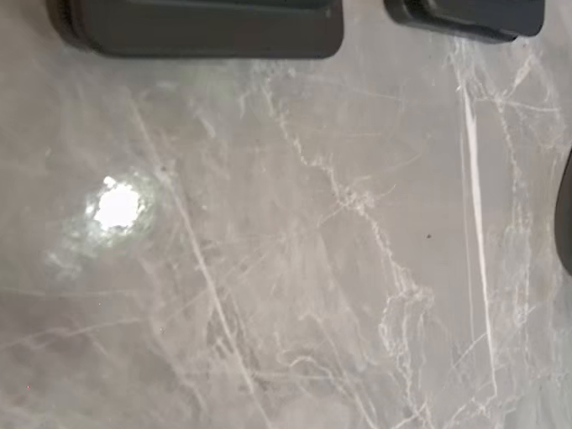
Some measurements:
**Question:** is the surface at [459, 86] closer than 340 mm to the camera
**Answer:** yes

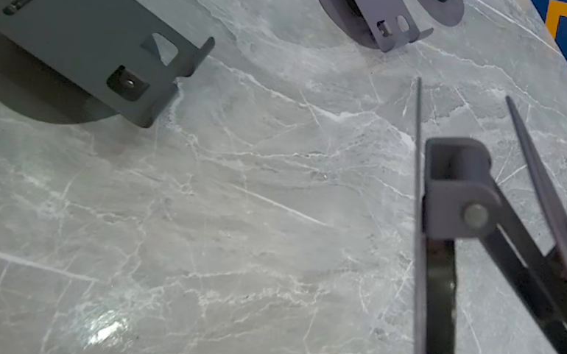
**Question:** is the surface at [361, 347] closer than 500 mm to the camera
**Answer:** yes

